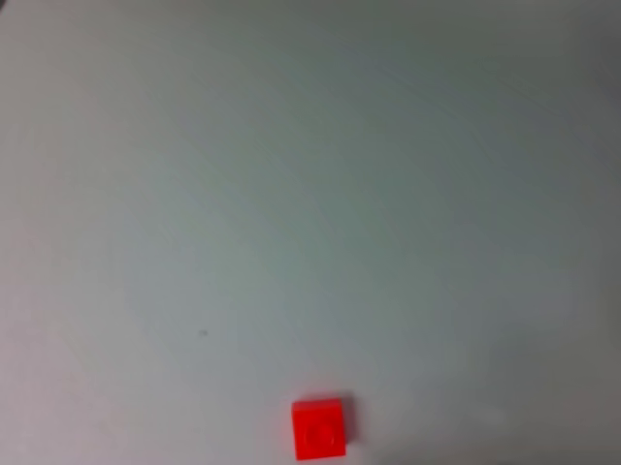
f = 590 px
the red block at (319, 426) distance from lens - 18.5 cm.
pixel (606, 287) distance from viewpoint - 19.2 cm.
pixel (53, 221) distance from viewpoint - 19.0 cm.
